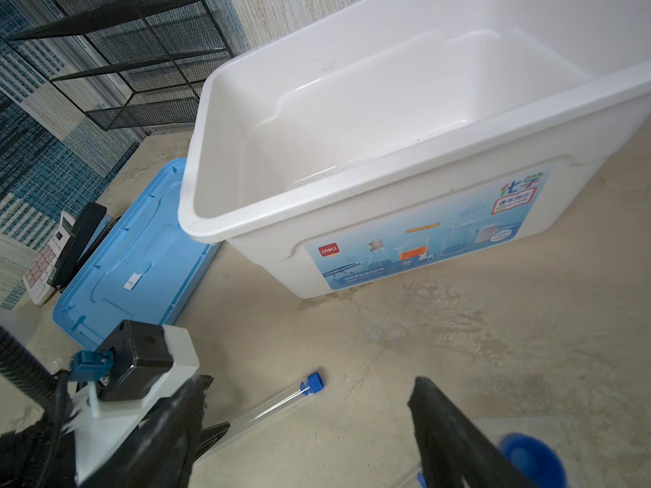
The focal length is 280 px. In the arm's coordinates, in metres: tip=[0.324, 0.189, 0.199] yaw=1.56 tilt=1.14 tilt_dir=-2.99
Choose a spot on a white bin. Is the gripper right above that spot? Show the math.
White bin: pixel (397, 166)
Spot straight below the gripper: (376, 436)
Error right in the picture ≈ 0.051 m
Error up in the picture ≈ 0.103 m
Picture right, in the arm's axes = (cos(yaw), sin(yaw)) = (cos(1.56), sin(1.56)) = (0.011, 1.000)
Picture up, in the arm's axes = (-sin(yaw), cos(yaw)) = (-1.000, 0.011)
Move = error right × picture right + error up × picture up = 0.051 × (0.011, 1.000) + 0.103 × (-1.000, 0.011) = (-0.102, 0.052) m
New position = tip + move = (0.324, 0.189) + (-0.102, 0.052) = (0.222, 0.241) m
Distance to move = √((-0.102)² + 0.052²) = 0.114 m
Lined up (within 0.02 m)? 0.114 ≥ 0.02, so no
